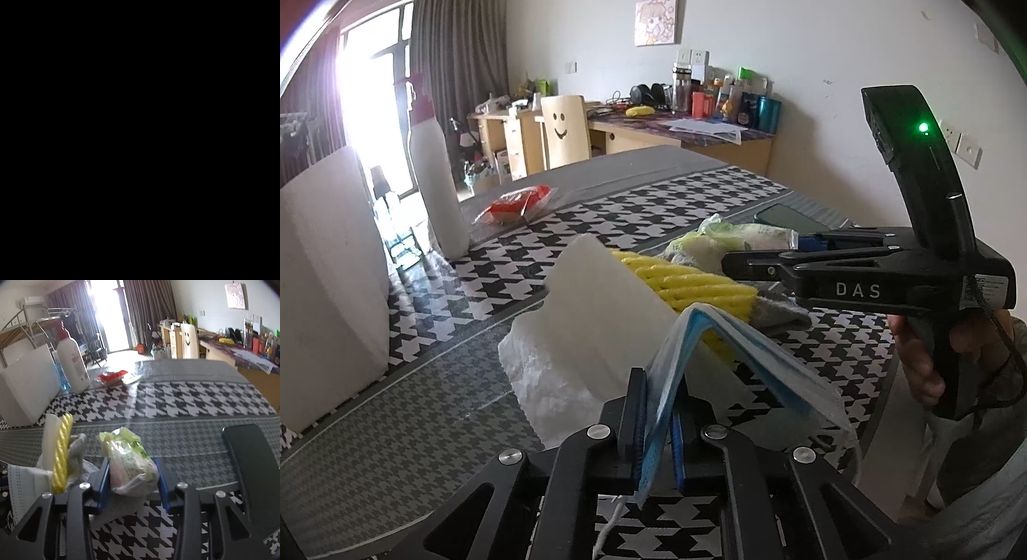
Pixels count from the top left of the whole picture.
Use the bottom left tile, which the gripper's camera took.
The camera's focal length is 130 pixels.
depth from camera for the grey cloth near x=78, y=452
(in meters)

0.114 m

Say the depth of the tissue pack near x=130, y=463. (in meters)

0.090 m

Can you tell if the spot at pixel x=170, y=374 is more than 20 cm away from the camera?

yes

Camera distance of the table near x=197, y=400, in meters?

0.225 m

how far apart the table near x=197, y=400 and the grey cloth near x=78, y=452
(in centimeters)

21.0 cm

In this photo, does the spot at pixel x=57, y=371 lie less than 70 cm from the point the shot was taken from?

yes

